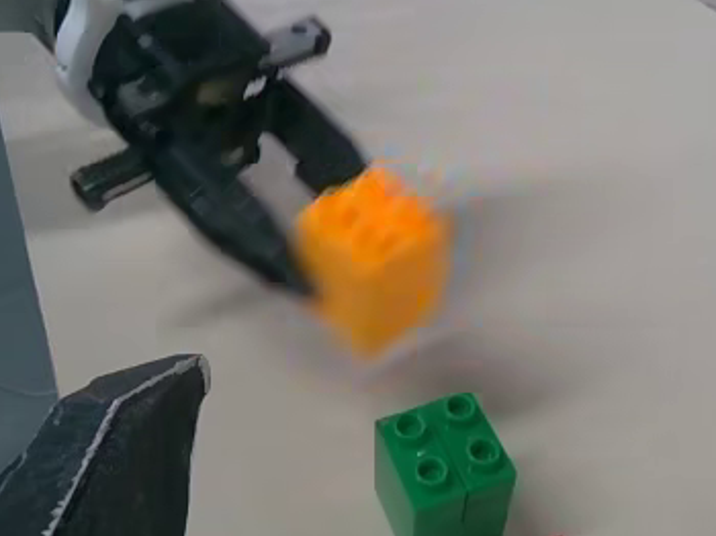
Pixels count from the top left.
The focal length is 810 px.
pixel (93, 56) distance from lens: 27cm.
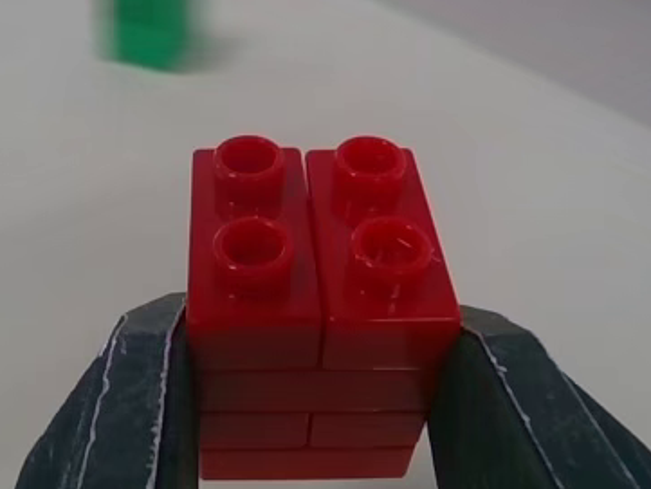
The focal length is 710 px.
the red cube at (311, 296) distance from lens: 8cm.
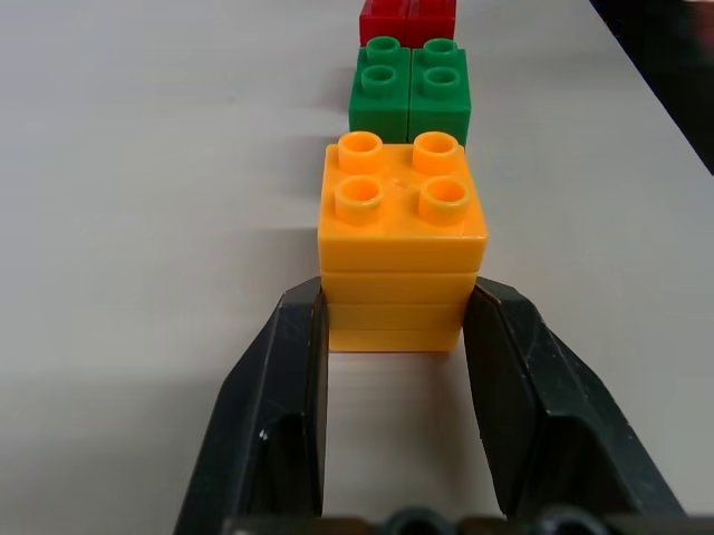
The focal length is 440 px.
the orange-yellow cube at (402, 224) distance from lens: 9cm.
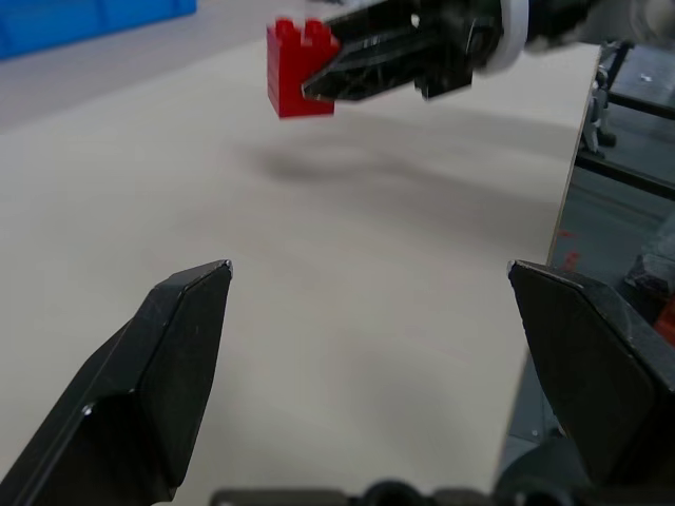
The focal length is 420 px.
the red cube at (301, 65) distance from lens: 24cm.
